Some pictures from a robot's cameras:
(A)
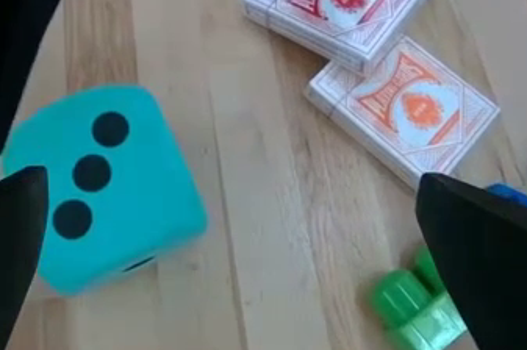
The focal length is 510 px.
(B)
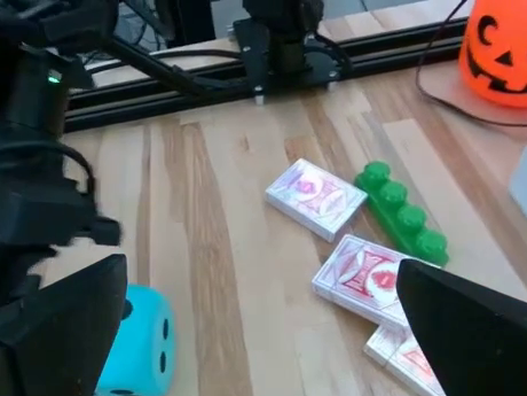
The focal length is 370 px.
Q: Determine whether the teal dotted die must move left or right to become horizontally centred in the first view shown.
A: Right
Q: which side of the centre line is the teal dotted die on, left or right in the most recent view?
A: Left
